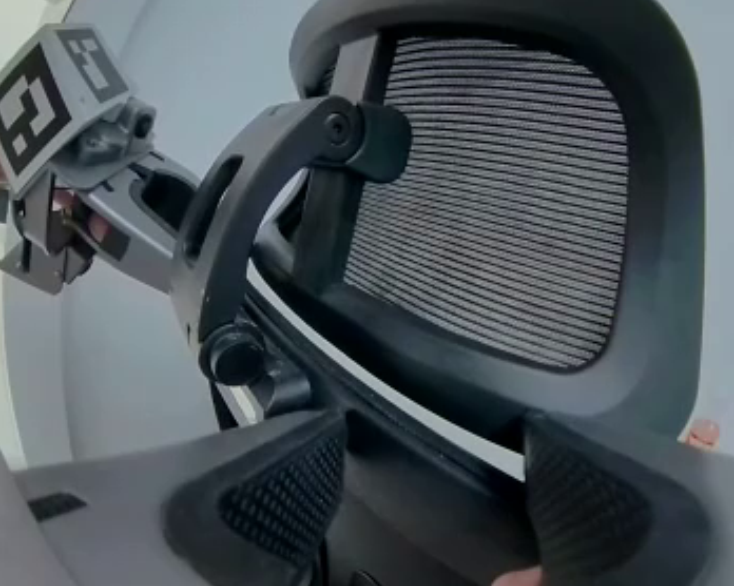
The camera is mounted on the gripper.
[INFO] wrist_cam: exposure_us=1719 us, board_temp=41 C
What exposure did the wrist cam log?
The wrist cam logged an exposure of 1719 us.
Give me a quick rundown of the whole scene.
A black office chair part with a mesh panel and a curved black bracket fills most of the view, against a pale wall. Two gripper fingers with textured black pads reach in from the bottom, and another device carrying black-and-white square markers is at the upper left. Bits of someone's fingers show near the edges.
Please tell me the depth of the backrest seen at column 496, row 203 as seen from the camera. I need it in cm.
10.2 centimetres
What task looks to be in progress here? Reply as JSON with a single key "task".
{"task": "handling or assembling a black mesh office chair with grippers"}
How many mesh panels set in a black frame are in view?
There is one mesh panel set in a black frame.
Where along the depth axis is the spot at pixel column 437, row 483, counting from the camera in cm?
8.7 centimetres
